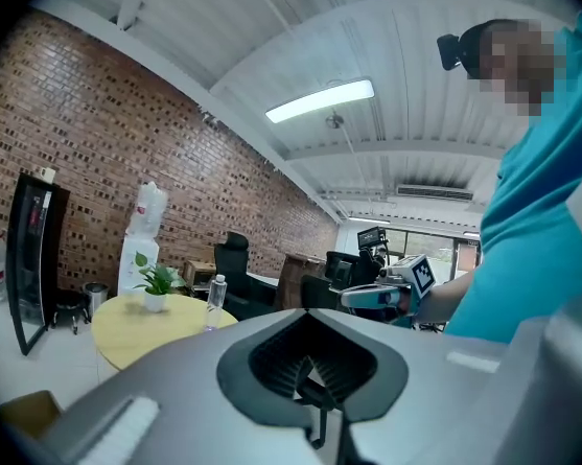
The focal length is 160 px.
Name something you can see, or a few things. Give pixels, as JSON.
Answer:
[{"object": "bottle", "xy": [216, 299]}]

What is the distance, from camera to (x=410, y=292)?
215 millimetres

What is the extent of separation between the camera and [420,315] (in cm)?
21.6

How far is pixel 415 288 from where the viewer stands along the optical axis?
21.7 cm

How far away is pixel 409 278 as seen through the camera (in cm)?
22.9
